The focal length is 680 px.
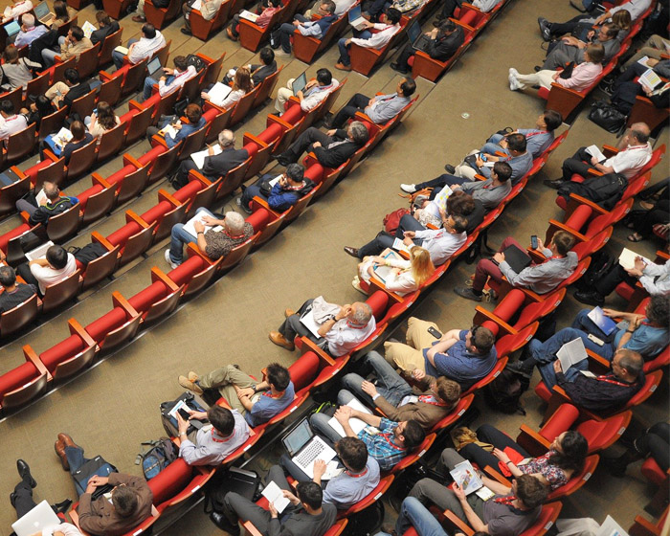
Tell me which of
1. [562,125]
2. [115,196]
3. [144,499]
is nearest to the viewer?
[144,499]

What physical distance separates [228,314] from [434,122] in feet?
9.65

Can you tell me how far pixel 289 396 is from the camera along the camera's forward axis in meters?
4.10

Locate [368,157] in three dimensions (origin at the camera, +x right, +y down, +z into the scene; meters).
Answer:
(0.32, -1.03, 6.29)

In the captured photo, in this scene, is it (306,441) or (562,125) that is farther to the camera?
(562,125)

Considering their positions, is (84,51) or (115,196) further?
(84,51)

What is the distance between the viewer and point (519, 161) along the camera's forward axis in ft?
18.0

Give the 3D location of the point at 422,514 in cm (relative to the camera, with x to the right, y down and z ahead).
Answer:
(48, 136, 374)

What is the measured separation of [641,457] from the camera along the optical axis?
4.13m

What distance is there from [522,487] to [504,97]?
4480mm

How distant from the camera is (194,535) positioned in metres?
4.04

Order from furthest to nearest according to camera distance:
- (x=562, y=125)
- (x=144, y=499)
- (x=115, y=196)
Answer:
(x=562, y=125)
(x=115, y=196)
(x=144, y=499)

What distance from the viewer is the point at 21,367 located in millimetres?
4219

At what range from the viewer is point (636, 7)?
7117 millimetres

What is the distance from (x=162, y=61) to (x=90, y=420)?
4037 millimetres

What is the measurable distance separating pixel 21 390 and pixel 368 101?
3967 millimetres

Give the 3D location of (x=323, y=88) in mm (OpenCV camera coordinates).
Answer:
(-102, -1662, 6262)

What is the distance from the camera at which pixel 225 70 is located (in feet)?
23.5

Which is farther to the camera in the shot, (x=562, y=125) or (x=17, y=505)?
(x=562, y=125)

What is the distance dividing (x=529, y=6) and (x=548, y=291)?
4.56 metres

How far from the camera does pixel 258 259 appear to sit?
17.7 feet

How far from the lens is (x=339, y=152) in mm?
5594

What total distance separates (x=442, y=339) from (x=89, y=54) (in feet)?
15.7
